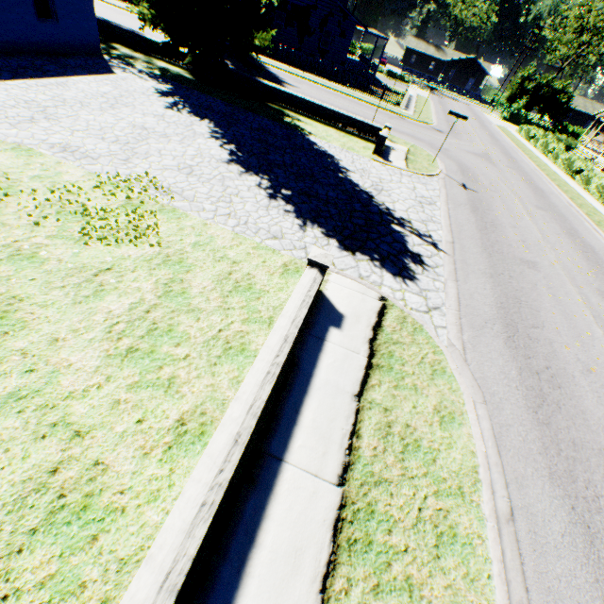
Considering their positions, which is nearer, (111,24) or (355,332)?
(355,332)

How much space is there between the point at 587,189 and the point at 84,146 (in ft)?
107

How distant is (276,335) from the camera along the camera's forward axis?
14.2 ft

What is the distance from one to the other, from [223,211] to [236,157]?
3861 millimetres

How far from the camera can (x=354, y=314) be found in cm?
619

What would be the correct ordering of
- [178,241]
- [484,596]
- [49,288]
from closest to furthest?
[484,596], [49,288], [178,241]

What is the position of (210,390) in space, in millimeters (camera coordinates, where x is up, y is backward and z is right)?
(-1277, -4371, -1318)

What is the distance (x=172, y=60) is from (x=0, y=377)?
68.3 feet

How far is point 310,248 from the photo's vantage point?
25.2 ft

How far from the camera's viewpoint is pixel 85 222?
6188mm

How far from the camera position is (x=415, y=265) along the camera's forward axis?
8367mm

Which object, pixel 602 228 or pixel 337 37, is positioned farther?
pixel 337 37

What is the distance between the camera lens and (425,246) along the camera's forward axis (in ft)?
30.6

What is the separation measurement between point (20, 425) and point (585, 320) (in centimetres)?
1269

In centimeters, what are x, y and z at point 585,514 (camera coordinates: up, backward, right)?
(-319, -453, 426)

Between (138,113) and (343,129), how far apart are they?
10580 mm

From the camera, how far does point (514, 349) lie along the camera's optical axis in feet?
22.6

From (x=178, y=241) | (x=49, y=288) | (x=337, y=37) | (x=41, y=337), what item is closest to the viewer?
(x=41, y=337)

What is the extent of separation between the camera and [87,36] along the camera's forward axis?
14.5m

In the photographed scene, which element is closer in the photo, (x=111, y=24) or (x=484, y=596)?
(x=484, y=596)

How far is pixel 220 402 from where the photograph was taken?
14.0 ft

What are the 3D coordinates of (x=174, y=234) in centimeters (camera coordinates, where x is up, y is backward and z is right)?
(149, -666, -282)

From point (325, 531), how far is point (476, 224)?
12262 mm
